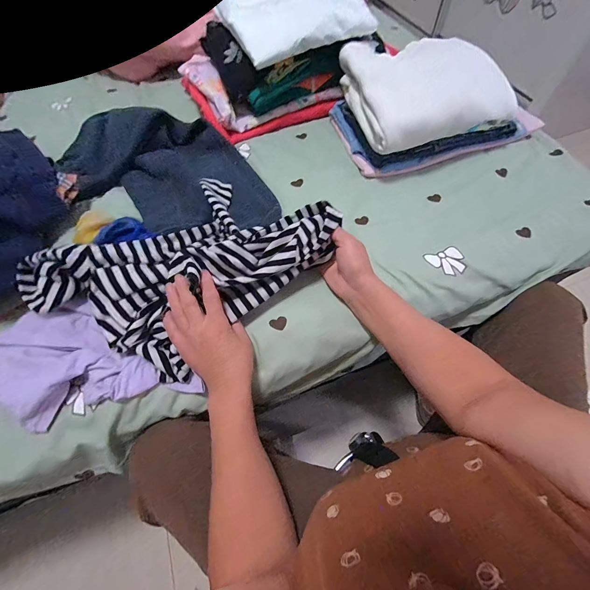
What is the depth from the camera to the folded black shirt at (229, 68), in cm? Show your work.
Edges: (207, 23), (259, 82)
True size parallel to the image plane: about 16.9 cm
Apparent size = sqrt((259 - 207)^2 + (82 - 23)^2) = 79 px
Focal length: about 290 px
Depth = focal length * true size / apparent size = 290 * 16.9 / 79 = 62.0 cm
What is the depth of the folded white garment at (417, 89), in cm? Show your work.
Edges: (344, 97), (516, 97)
True size parallel to the image plane: about 33.6 cm
Apparent size = 516 - 344 = 172 px
Depth = focal length * true size / apparent size = 290 * 33.6 / 172 = 56.7 cm
